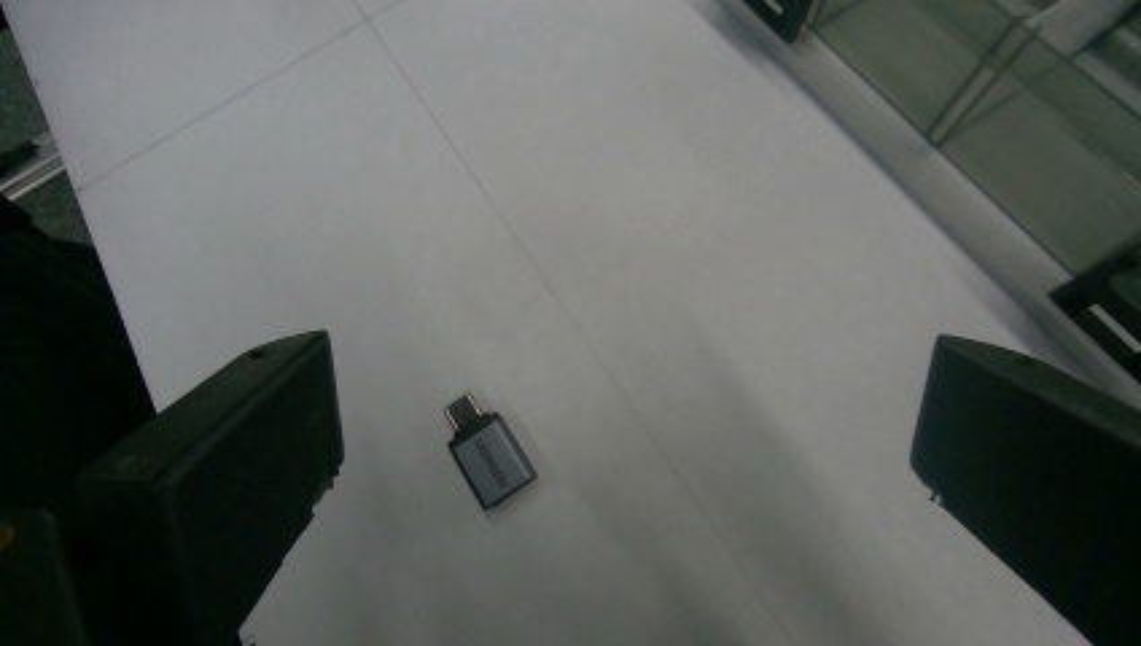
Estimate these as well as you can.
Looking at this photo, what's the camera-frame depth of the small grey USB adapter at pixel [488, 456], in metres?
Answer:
Around 0.137 metres
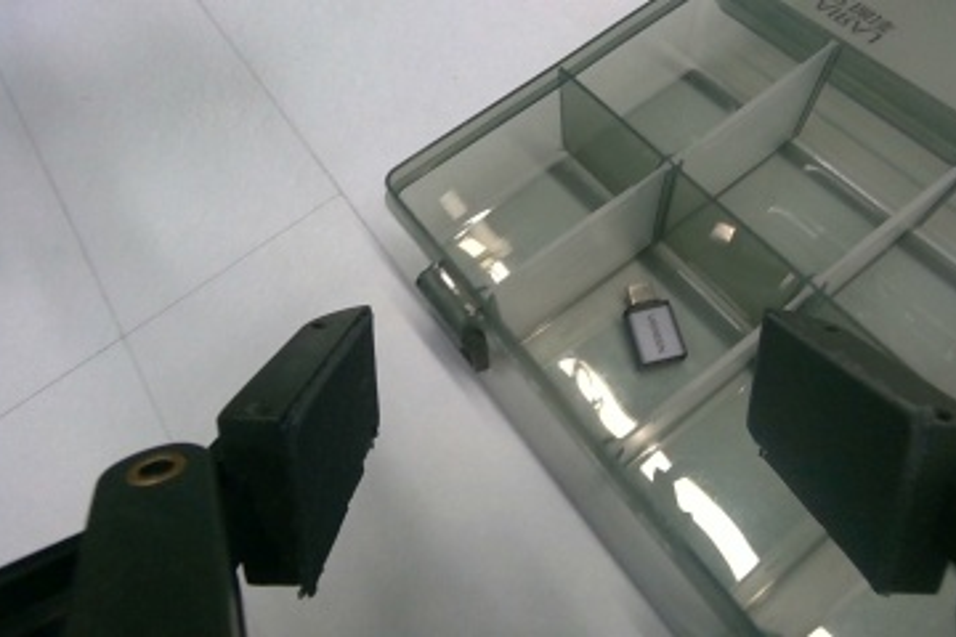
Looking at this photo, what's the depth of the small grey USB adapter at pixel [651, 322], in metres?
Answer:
Around 0.176 metres
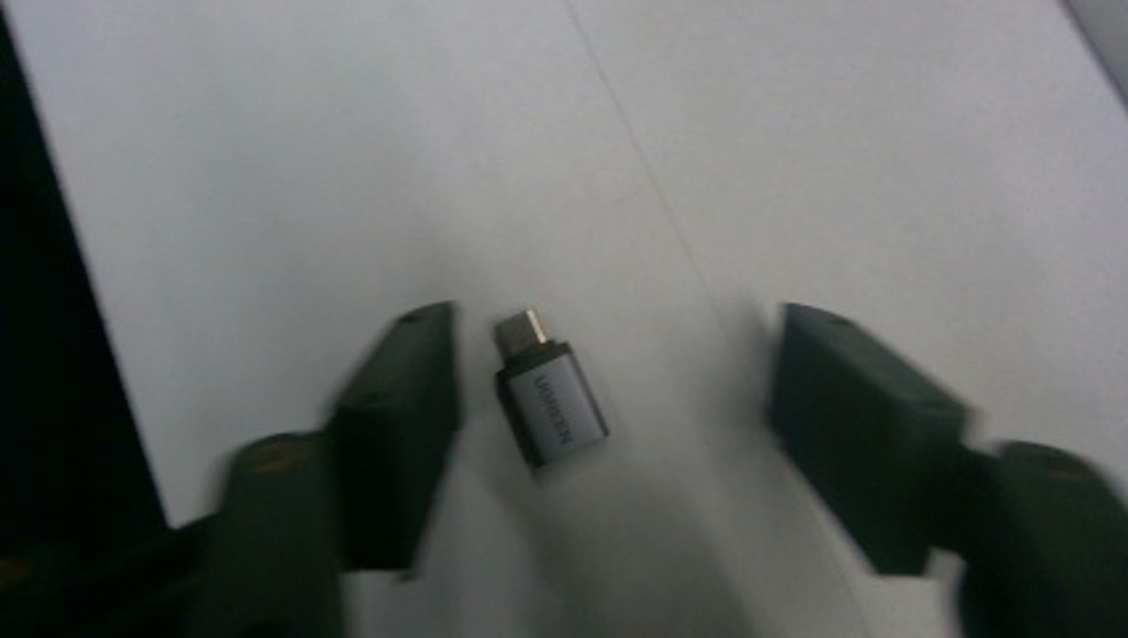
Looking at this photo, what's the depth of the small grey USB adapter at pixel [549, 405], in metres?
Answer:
Around 0.100 metres
